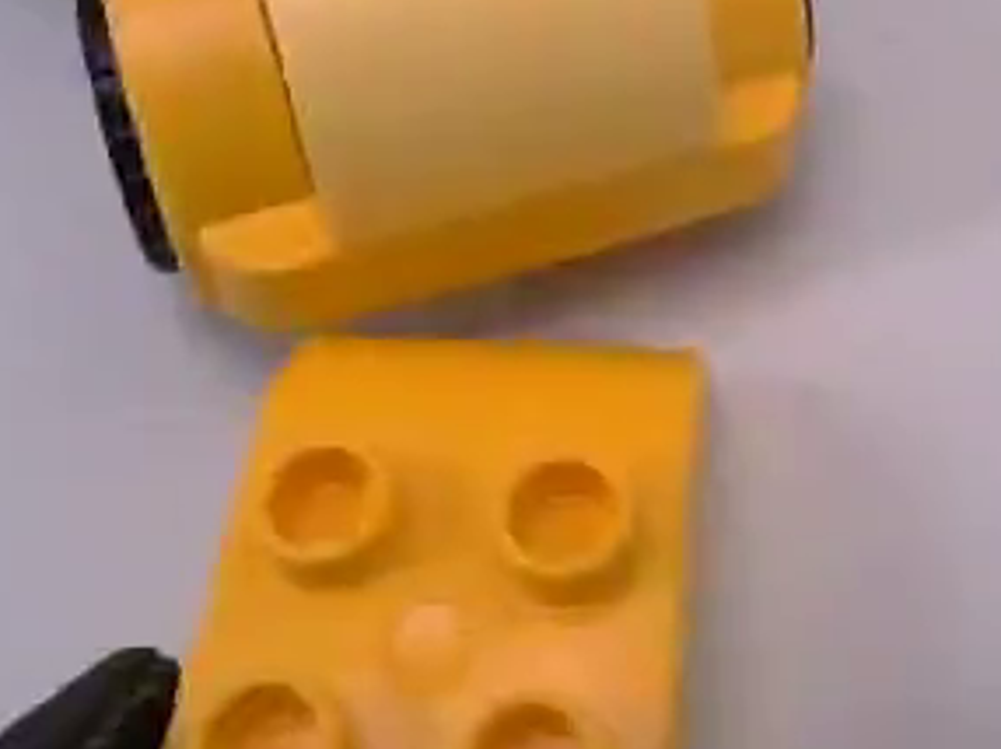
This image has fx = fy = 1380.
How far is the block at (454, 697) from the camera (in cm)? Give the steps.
True size ≈ 3.2 cm
Edges: (182, 681), (682, 711)
Apparent size = √((682 − 182)² + (711 − 681)²) = 501 px
Distance = focal length × true size ÷ apparent size = 1380 × 3.2 ÷ 501 = 8.8 cm
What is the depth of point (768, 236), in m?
0.13
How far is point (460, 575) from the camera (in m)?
0.09
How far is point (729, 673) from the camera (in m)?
0.11
